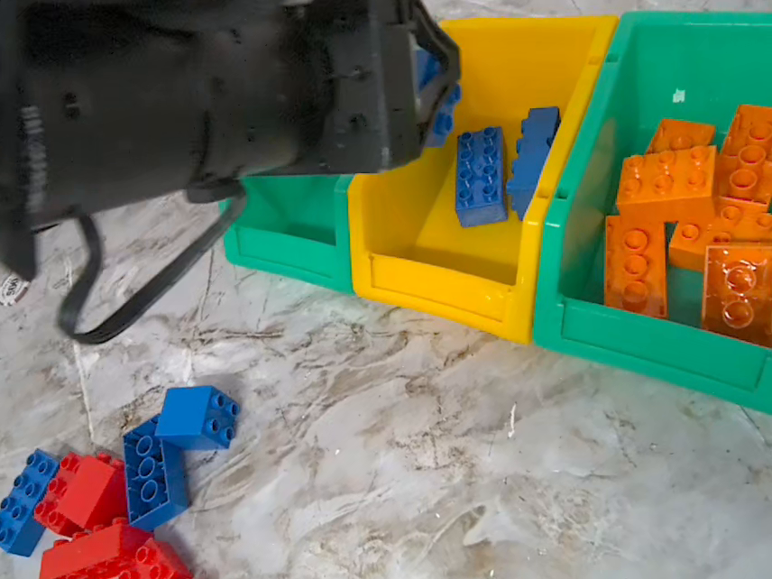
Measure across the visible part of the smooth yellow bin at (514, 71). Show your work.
True size ≈ 18.2 cm
Opposite edges: (427, 312), (507, 19)
Size in pixels = √((507 − 427)² + (312 − 19)²) = 304 px
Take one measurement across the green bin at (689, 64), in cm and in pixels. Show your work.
True size ≈ 18.2 cm
Opposite edges: (657, 377), (763, 15)
Size in pixels = √((763 − 657)² + (377 − 15)²) = 377 px
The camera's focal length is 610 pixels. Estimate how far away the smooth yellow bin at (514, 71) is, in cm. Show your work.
Depth = focal length × true size / size in pixels = 610 × 18.2 / 304 = 36.5 cm
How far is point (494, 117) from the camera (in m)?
0.44
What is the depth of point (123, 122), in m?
0.16
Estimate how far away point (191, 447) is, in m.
0.42
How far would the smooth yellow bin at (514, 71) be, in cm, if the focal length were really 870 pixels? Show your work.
Depth = focal length × true size / size in pixels = 870 × 18.2 / 304 = 52.1 cm
